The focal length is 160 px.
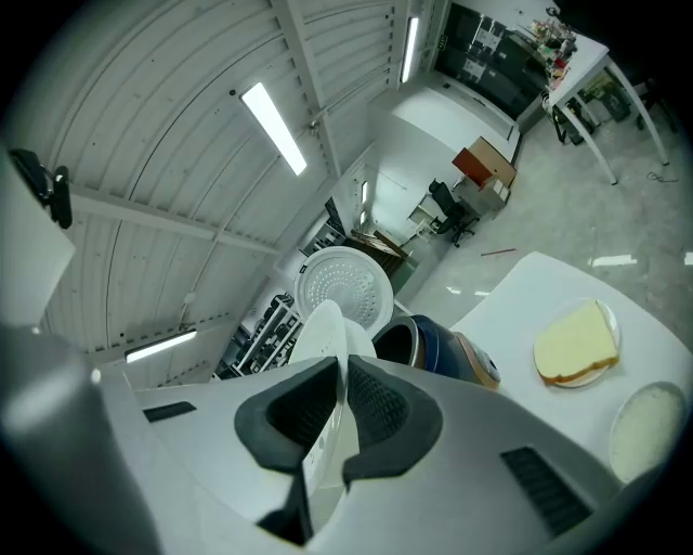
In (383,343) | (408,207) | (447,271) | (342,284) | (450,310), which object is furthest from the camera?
(408,207)

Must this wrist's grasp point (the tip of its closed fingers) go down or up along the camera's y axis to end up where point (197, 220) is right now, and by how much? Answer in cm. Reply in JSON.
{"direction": "up", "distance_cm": 68.6}

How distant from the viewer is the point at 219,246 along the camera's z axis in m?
2.00

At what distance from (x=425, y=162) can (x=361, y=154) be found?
138.9 cm

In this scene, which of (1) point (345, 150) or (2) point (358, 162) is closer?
(1) point (345, 150)

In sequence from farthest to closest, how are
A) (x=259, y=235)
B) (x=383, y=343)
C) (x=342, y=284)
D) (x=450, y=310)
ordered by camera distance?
1. (x=259, y=235)
2. (x=450, y=310)
3. (x=342, y=284)
4. (x=383, y=343)

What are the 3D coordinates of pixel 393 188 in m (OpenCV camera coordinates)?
(1.355, -2.368, 4.014)

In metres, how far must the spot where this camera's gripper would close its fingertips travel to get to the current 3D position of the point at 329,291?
0.31

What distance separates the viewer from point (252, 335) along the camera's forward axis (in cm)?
308.1

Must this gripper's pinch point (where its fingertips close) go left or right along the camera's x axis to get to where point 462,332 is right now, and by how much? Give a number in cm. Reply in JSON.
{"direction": "right", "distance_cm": 36.3}

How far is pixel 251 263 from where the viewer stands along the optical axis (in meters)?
3.02

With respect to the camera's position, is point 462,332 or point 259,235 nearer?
point 462,332

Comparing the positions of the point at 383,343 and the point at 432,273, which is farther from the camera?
the point at 432,273

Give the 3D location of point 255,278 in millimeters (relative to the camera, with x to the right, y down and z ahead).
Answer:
(-1934, 53, 3325)

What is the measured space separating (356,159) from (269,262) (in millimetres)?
2947

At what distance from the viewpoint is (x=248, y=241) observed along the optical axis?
7.711 ft

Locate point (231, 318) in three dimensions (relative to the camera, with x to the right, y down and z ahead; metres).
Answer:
(-2.612, 0.991, 3.311)

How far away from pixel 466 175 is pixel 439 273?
1.76m

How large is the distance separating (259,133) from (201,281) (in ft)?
7.20

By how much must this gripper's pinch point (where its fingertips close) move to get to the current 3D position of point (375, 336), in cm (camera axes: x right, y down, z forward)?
(8.2, 9.2, 26.5)

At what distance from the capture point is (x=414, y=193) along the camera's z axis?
3.65 meters

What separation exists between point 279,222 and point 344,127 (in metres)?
2.12

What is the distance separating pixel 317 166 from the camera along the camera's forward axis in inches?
104.02

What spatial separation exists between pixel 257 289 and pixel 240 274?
0.58 meters

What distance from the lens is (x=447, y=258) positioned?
2.64 metres

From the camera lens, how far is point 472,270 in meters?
1.75

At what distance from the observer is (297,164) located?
167.6cm
